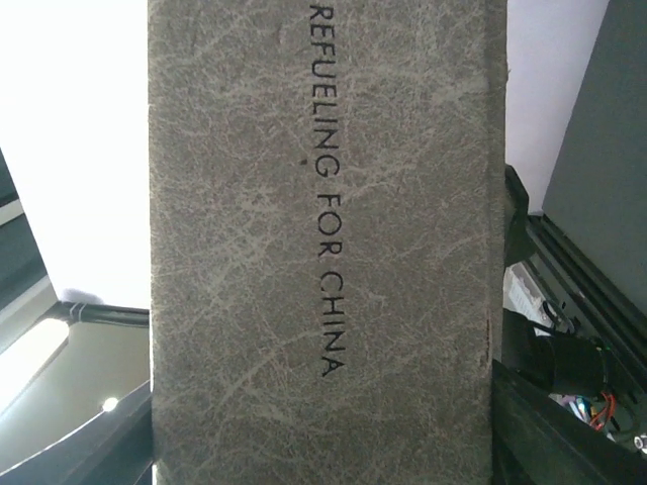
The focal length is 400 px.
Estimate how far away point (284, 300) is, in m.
0.07
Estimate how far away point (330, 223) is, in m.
0.07
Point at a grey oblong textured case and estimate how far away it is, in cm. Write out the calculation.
Pixel: (327, 135)
Edge pixels: (152, 242), (502, 242)
Span in the image = 502 - 152 = 350 px
Actual span ≈ 6.0 cm
Distance = focal length × actual span / span in the image = 400 × 6.0 / 350 = 6.9 cm
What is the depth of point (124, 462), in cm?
6.1
